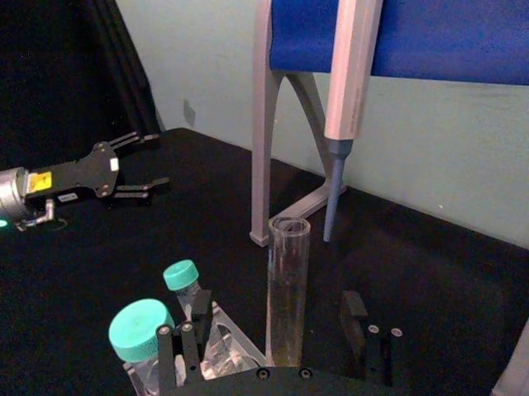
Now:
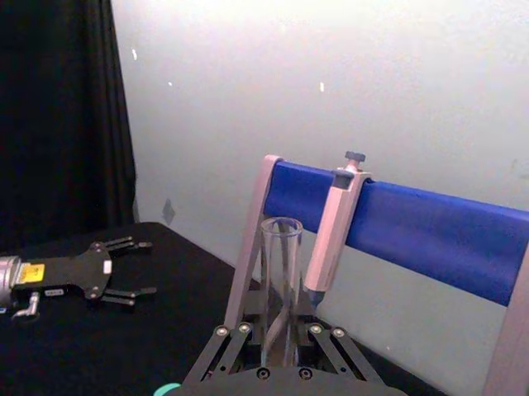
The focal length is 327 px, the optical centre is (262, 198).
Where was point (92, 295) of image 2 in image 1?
[104, 193]
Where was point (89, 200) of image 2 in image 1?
[111, 118]
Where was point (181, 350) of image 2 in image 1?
[215, 239]
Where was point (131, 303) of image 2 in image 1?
[145, 195]
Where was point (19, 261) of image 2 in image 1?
[26, 173]
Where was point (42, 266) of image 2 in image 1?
[49, 173]
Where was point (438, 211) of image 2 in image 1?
out of view
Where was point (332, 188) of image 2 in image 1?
out of view
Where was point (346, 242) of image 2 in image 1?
[373, 72]
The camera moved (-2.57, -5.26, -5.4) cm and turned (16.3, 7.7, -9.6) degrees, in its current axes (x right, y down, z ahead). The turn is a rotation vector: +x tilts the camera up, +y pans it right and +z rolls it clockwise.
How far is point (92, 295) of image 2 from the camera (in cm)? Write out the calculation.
In image 1: (104, 193)
Lens distortion: small
Without the rotation = (104, 193) rotated by (-16.3, -7.7, 9.6) degrees = (36, 258)
Disparity in x = 36 − 92 = -56 px
Pixels from centre = 36 − 262 = -226 px
Depth = (focal length × move right − pixels from centre × move ahead) ÷ disparity = (327 × (-2.57) − (-226) × (-5.4)) ÷ (-56) = (-840.39 − 1220.4) ÷ (-56) = -2060.79 ÷ (-56) = 36.8 cm
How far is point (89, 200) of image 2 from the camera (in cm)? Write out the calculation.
In image 1: (111, 118)
Lens distortion: small
Without the rotation = (111, 118) rotated by (-16.3, -7.7, 9.6) degrees = (70, 182)
Disparity in x = 70 − 89 = -19 px
Pixels from centre = 70 − 262 = -192 px
Depth = (focal length × move right − pixels from centre × move ahead) ÷ disparity = (327 × (-2.57) − (-192) × (-5.4)) ÷ (-19) = (-840.39 − 1036.8) ÷ (-19) = -1877.19 ÷ (-19) = 98.8 cm
